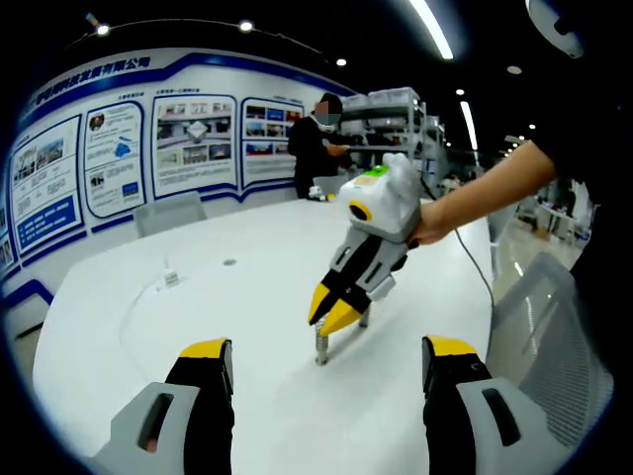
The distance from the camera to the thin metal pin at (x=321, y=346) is 0.234 meters.
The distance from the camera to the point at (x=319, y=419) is 0.172 meters.
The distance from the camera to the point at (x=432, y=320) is 0.318 meters.
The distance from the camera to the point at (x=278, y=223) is 0.880 meters.
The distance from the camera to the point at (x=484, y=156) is 3.828 meters.
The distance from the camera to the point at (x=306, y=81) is 2.360 meters.
